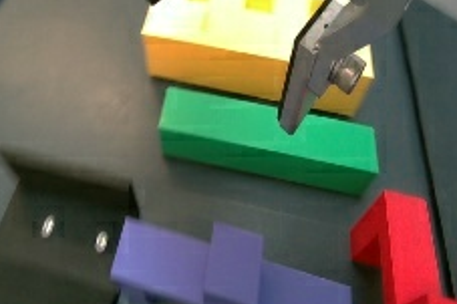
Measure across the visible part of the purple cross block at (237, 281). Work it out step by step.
Physical size ~ 2.9 cm
Edge pixels: (207, 277), (258, 284)
Size in the image = sqrt((258 - 207)**2 + (284 - 277)**2) = 51 px
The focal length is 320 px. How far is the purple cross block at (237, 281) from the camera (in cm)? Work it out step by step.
Depth = focal length * physical size / size in the image = 320 * 2.9 / 51 = 18.2 cm
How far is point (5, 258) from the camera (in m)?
0.265
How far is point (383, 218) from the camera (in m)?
0.230
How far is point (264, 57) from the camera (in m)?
0.310
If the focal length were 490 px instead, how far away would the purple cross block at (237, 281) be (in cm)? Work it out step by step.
Depth = focal length * physical size / size in the image = 490 * 2.9 / 51 = 27.9 cm
